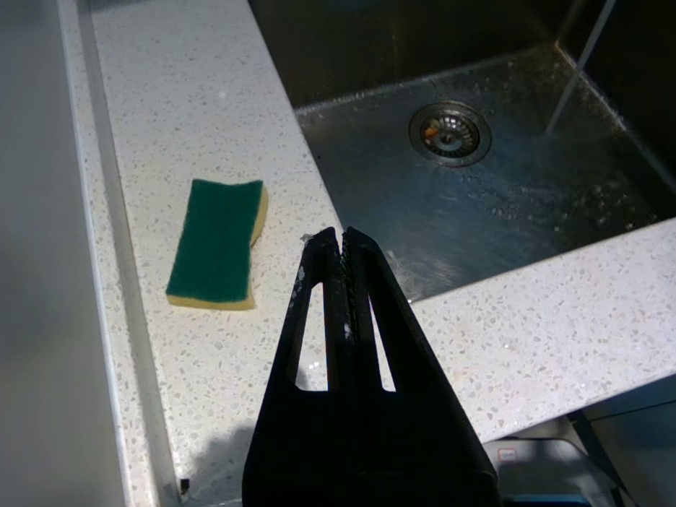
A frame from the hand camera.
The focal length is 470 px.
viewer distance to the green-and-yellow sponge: 36.8 cm
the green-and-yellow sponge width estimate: 5.9 cm
